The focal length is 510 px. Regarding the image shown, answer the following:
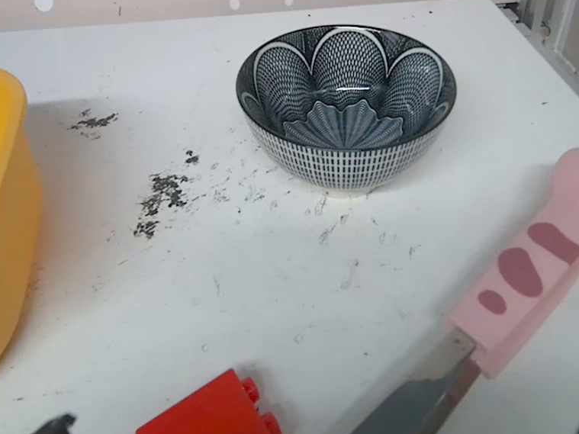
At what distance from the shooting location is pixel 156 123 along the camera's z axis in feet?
1.117

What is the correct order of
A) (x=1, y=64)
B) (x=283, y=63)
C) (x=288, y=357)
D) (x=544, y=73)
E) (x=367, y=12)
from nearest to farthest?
(x=288, y=357) → (x=283, y=63) → (x=544, y=73) → (x=1, y=64) → (x=367, y=12)

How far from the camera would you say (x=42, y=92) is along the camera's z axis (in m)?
0.373

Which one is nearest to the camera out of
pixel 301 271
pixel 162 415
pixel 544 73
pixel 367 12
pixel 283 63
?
pixel 162 415

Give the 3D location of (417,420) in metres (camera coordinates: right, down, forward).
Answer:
(0.046, 0.065, 0.187)

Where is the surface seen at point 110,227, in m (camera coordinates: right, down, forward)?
(-0.092, 0.003, 0.280)

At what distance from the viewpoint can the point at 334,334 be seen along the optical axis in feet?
0.757

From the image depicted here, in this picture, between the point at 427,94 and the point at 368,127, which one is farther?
the point at 368,127

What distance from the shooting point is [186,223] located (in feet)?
0.913

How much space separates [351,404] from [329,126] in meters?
0.154

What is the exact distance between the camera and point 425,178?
29.1cm

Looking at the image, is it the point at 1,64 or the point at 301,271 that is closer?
the point at 301,271

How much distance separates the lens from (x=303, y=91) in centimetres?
30.5

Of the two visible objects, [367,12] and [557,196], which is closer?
[557,196]

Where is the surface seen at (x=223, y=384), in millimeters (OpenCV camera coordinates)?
(-23, 57, 204)

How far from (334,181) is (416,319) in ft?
0.226

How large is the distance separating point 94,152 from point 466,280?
8.93 inches

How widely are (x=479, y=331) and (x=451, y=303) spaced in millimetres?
43

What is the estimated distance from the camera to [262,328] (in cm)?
23.6

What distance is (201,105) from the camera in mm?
353

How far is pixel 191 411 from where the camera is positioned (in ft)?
0.650

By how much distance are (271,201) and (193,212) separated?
0.138ft

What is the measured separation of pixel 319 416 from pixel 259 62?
16.9cm
